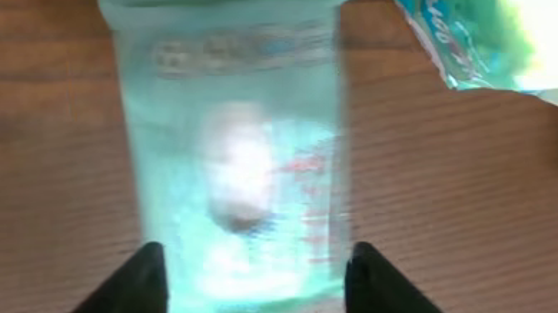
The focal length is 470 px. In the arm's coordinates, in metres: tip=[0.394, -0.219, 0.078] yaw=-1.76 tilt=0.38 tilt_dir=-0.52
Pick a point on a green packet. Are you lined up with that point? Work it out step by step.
Green packet: pixel (231, 162)
Spot straight below the gripper: (221, 174)
Error right in the image ≈ 0.003 m
Error up in the image ≈ 0.005 m
Image right, in the arm's axes = (cos(yaw), sin(yaw)) = (cos(-1.76), sin(-1.76)) = (-0.188, -0.982)
Image up, in the arm's axes = (-sin(yaw), cos(yaw)) = (0.982, -0.188)
Move = error right · image right + error up · image up = 0.003 · (-0.188, -0.982) + 0.005 · (0.982, -0.188) = (0.004, -0.004) m
Goal = tip + move = (0.394, -0.219) + (0.004, -0.004) = (0.398, -0.223) m
Distance to move = √(0.004² + (-0.004)²) = 0.006 m
Lined up (within 0.02 m)? 0.006 < 0.02, so yes
